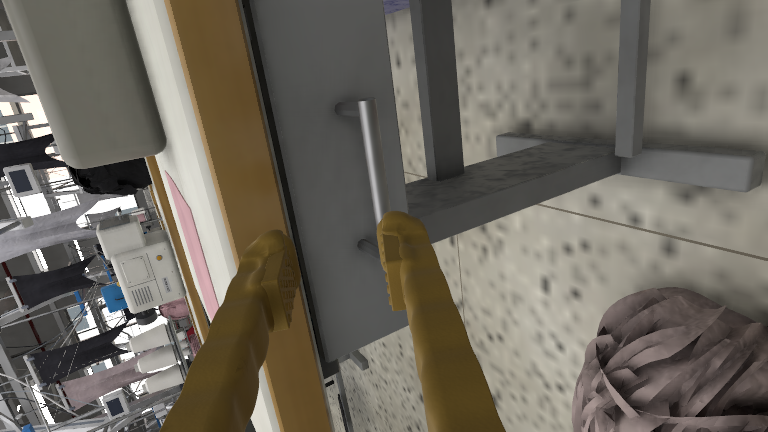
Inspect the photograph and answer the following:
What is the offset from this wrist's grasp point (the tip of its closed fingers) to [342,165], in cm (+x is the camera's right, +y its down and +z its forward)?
(-0.8, -4.6, 9.6)

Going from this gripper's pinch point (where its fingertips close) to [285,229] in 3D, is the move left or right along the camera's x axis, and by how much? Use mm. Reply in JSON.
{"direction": "left", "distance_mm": 38}

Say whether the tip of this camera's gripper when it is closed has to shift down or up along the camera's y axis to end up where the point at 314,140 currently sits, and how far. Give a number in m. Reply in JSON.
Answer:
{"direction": "up", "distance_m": 0.059}

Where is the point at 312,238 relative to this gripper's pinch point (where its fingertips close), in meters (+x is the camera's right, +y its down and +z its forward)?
(-0.026, -0.001, 0.096)

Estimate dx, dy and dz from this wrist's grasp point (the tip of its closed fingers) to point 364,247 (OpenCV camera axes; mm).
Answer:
(6, 5, 106)

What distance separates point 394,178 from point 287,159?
74 mm

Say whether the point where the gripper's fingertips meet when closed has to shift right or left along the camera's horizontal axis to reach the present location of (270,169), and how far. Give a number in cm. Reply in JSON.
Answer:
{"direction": "left", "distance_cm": 4.4}

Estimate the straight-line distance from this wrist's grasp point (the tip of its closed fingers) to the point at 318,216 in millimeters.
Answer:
99

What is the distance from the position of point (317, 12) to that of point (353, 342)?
0.21 meters

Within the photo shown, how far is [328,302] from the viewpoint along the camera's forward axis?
28.4 cm

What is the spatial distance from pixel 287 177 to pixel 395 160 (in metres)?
0.07

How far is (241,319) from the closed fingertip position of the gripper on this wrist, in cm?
6.0

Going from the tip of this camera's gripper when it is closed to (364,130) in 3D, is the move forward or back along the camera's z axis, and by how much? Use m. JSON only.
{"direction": "forward", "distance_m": 0.059}

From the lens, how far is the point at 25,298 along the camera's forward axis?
9.628 ft

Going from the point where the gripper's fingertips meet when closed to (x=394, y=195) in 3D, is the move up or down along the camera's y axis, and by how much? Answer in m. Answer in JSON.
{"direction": "up", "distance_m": 0.028}

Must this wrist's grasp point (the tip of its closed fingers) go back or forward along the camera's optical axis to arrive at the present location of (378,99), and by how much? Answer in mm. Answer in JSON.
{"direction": "forward", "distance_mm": 99}

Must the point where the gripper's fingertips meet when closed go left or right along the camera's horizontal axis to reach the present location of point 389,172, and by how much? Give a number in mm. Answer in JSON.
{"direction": "right", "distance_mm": 22}

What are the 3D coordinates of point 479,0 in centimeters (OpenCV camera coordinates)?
(22.1, -49.9, 100.8)

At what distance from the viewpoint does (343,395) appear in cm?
274.1

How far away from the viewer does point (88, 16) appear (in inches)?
12.39
